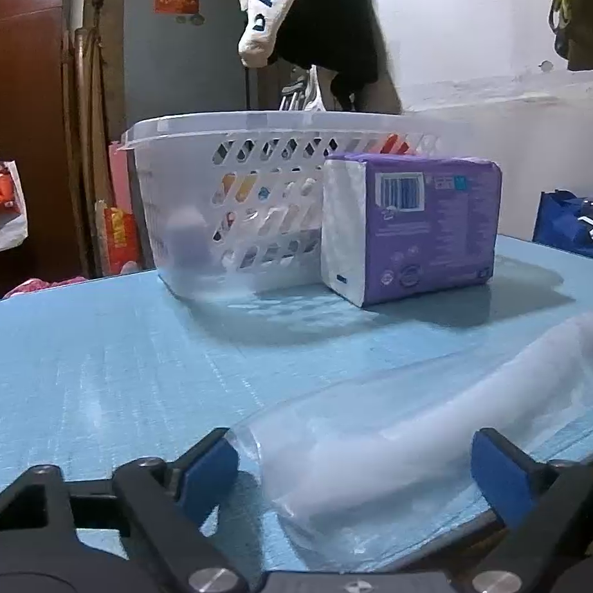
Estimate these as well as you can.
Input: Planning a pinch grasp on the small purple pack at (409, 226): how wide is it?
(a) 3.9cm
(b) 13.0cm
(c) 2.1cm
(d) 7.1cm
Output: (b)
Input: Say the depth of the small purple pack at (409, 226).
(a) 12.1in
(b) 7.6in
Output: (a)
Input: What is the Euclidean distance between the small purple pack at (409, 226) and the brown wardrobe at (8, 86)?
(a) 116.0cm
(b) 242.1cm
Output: (b)
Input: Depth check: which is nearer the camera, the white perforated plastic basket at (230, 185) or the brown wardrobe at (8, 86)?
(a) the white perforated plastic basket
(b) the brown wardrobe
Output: (a)
